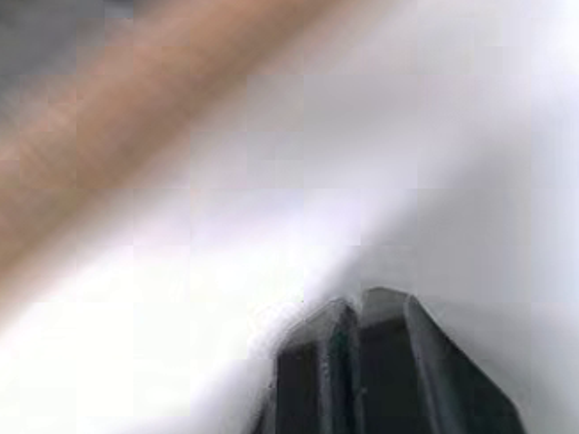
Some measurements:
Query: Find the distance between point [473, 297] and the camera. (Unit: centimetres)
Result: Roughly 10.1 cm.
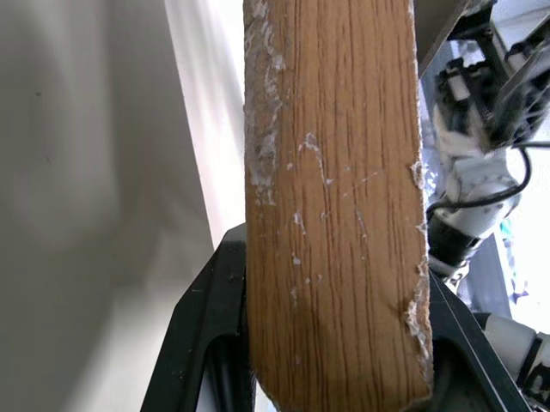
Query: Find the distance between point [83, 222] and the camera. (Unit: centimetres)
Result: Roughly 8.9 cm.
